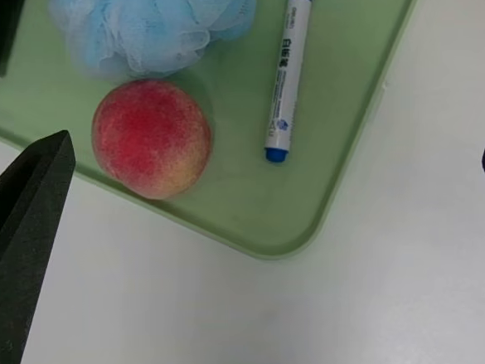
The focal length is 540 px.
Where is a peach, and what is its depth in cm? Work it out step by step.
Position in the image: (150, 124)
Endpoints: (100, 104), (203, 169)
Size in the image = sqrt((203 - 100)^2 + (169 - 104)^2) = 122 px
Real size: about 7.3 cm
Depth = focal length * real size / size in the image = 540 * 7.3 / 122 = 32.3 cm
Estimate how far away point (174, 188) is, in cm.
33.0
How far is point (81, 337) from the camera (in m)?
0.377
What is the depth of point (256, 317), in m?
0.354
